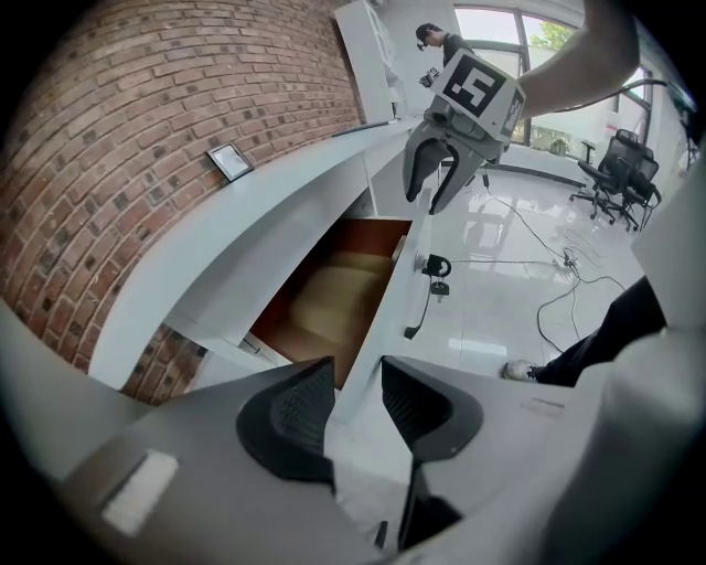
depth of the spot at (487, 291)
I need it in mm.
roughly 724 mm

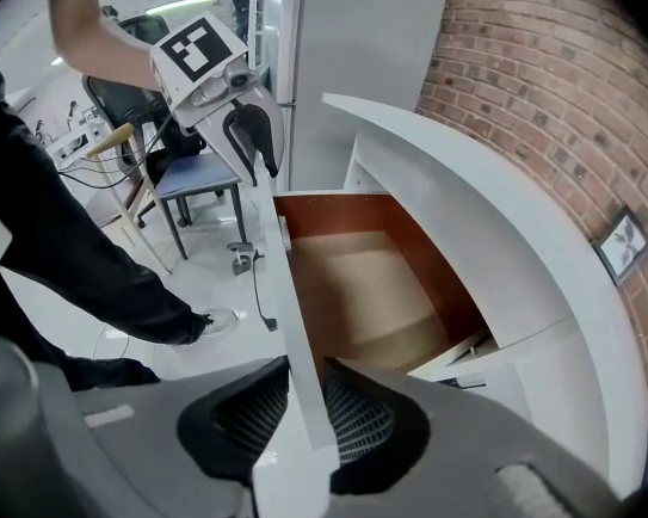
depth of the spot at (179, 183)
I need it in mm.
roughly 563 mm

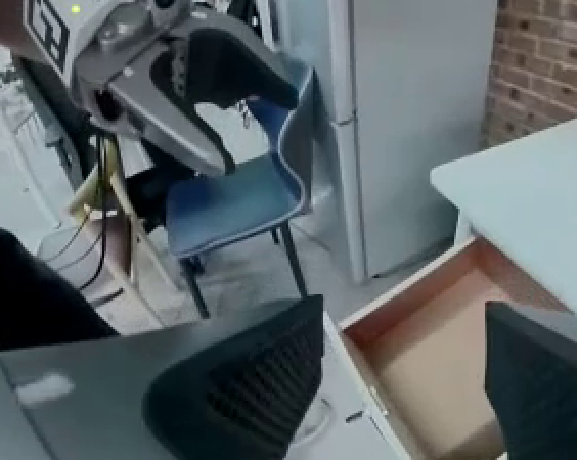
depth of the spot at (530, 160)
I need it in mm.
roughly 381 mm

